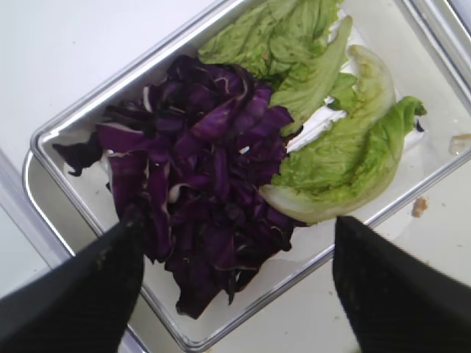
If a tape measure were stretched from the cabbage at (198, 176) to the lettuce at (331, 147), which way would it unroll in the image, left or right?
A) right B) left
A)
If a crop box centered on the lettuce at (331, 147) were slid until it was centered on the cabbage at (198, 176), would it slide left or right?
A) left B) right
A)
